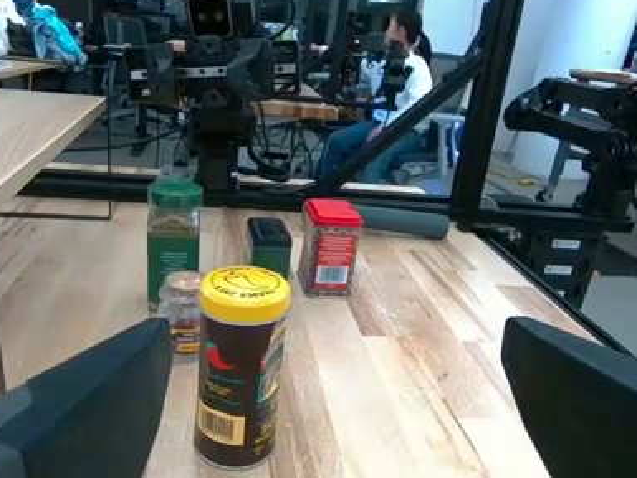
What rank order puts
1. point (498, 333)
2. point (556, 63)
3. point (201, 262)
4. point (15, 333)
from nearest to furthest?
point (15, 333) < point (498, 333) < point (201, 262) < point (556, 63)

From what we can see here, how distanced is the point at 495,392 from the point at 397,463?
0.123 meters

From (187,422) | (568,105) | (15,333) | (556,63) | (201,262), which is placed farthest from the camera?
(556,63)

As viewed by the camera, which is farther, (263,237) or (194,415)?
(263,237)

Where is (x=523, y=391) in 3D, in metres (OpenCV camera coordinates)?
(0.038, 0.028, 0.100)

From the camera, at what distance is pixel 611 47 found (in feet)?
11.696

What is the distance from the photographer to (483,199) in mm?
829

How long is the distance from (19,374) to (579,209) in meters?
0.814

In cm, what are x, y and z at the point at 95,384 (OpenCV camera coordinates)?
(-3.1, 2.0, 7.3)

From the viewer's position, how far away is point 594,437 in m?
0.082

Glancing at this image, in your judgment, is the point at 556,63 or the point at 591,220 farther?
the point at 556,63

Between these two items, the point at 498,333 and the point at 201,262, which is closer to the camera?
the point at 498,333

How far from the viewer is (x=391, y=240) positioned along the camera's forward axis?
704 millimetres

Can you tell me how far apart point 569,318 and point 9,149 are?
516mm

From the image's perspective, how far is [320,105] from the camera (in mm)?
2353

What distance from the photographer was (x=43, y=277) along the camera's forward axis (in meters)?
0.501

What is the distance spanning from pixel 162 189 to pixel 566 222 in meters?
0.640

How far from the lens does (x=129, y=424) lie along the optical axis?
0.084m

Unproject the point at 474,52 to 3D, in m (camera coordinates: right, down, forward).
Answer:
(0.206, -0.249, 0.727)

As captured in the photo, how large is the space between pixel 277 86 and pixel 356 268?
21.9 cm

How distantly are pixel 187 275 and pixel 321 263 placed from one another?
0.152 m

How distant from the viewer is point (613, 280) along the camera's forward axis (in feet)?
9.383

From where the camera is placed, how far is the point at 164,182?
1.472 feet
